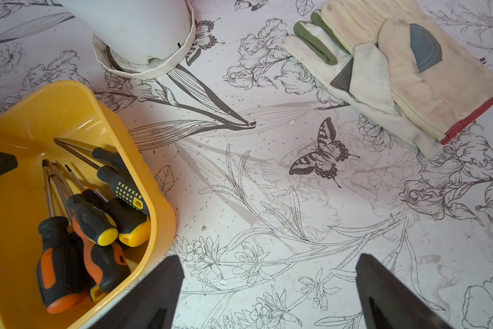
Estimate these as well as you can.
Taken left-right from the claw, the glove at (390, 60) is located 16 centimeters right.
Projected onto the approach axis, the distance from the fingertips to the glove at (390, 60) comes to 23 centimeters.
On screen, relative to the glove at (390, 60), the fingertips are lower.
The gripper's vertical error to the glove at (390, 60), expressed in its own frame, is 7 centimeters up.
